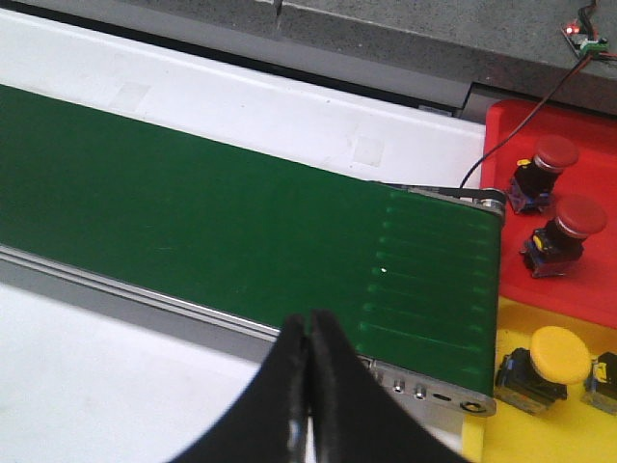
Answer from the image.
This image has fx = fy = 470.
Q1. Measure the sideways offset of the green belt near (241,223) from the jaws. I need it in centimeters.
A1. Left by 5.3 cm

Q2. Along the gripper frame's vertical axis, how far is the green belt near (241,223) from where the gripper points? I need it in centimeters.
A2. Down by 5.7 cm

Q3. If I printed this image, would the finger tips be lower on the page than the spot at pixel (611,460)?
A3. No

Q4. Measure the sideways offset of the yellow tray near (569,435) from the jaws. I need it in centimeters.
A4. Right by 18.7 cm

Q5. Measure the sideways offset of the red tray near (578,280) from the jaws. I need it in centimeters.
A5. Right by 23.8 cm

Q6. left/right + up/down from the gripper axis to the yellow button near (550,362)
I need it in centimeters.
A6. Right by 15.0 cm / down by 11.8 cm

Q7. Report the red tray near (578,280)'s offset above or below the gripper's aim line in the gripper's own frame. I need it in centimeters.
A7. Down by 12.8 cm

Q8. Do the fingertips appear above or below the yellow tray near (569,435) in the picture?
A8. Above

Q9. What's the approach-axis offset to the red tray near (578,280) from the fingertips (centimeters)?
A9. Around 28.3 cm

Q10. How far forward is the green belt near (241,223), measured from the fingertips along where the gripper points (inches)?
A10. Around 9.4 in

